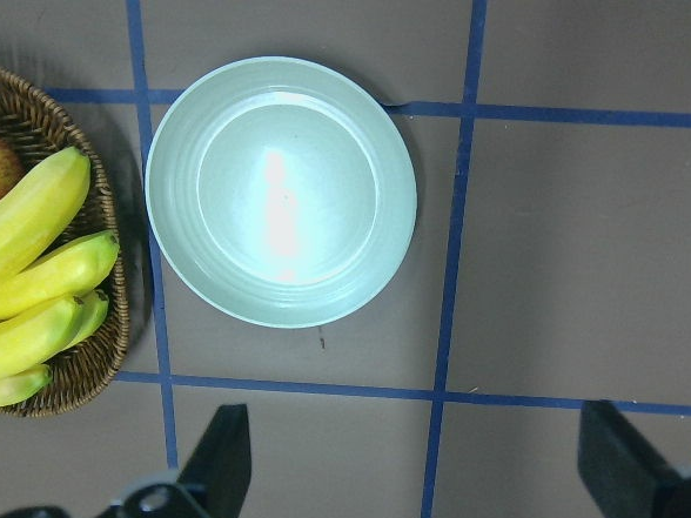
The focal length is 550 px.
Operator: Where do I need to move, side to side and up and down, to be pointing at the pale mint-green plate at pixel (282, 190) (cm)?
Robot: Left by 8.6 centimetres and up by 5.2 centimetres.
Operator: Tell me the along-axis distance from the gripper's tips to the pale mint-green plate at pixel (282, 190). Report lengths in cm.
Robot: 26.8 centimetres.
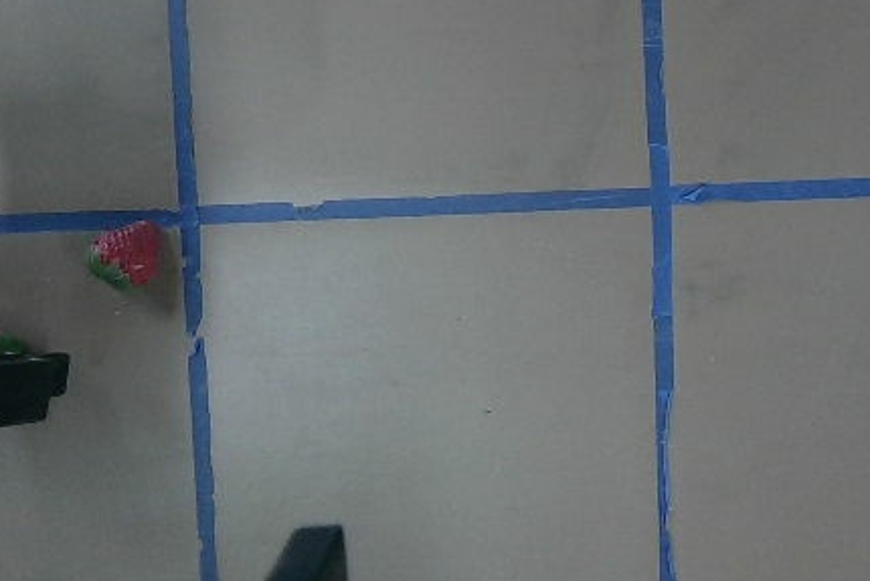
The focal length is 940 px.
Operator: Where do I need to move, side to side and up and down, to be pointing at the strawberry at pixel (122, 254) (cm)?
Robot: Left by 22.6 centimetres and up by 0.3 centimetres.
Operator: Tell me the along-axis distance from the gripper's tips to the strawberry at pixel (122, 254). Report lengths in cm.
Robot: 29.7 centimetres.
